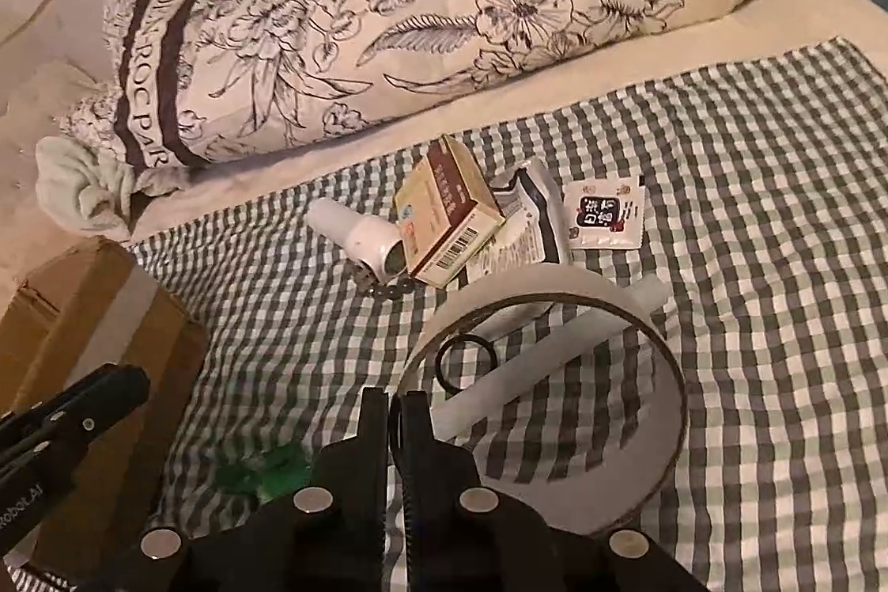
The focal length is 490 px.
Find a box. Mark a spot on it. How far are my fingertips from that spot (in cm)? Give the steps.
Where the fingertips would meet: pixel (396, 412), depth ≈ 12.9 cm
Box: pixel (447, 208), depth ≈ 33.1 cm
Ahead = object depth - fingertip depth = 33.1 - 12.9 = 20.2 cm
Right of the fingertips ≈ 3.7 cm
Down from the fingertips ≈ -8.4 cm
Total distance = √(ahead² + right² + down²) = √(20.2² + 3.7² + (-8.4)²) = 22.2 cm
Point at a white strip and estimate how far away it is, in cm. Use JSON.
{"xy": [108, 344], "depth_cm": 34.0}
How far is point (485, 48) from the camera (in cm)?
46.1
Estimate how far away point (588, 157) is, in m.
0.367
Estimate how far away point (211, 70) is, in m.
0.545
